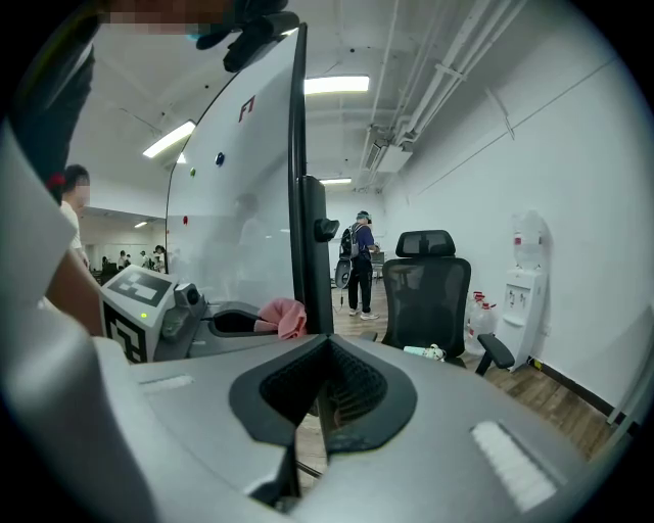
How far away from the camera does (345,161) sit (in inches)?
161.90

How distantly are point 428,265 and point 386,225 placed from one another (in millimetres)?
5104

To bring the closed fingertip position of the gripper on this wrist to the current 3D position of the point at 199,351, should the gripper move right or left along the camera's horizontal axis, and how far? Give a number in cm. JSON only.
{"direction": "left", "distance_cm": 10.5}

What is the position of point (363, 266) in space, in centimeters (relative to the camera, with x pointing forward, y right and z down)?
(250.2, 56.9, 17.6)

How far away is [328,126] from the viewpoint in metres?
2.62

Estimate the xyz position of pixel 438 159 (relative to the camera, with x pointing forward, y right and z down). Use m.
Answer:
(2.116, 1.949, -1.696)

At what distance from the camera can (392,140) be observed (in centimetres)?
256.4

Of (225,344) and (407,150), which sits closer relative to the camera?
(225,344)

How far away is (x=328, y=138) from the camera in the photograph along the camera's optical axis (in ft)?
9.93

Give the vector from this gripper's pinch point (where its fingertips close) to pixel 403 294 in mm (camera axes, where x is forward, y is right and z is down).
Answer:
(815, 487, 201)

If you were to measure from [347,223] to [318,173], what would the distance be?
2006 mm

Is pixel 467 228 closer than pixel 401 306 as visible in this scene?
No

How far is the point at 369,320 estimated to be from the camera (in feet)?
7.81

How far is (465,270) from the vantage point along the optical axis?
0.72 metres

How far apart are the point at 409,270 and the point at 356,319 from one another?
72.82 inches

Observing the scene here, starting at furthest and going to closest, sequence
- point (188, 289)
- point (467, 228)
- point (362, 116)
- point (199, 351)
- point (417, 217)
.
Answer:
1. point (417, 217)
2. point (362, 116)
3. point (467, 228)
4. point (188, 289)
5. point (199, 351)

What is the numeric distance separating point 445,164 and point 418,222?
149.6 cm

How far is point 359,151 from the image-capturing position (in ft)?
11.78

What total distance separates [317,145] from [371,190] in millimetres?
2940

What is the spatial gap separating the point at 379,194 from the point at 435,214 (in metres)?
3.32

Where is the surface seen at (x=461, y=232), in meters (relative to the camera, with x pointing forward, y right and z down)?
(1.909, 2.025, -0.353)

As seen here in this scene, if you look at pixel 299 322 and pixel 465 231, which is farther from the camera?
pixel 465 231

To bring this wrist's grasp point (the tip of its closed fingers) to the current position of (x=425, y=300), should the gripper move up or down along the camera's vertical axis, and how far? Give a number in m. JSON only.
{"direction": "down", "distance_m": 0.228}

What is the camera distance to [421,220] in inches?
122.95

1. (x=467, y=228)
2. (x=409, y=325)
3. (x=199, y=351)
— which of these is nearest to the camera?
(x=199, y=351)

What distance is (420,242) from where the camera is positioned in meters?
0.94

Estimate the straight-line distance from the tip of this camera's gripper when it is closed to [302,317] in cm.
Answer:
4.2
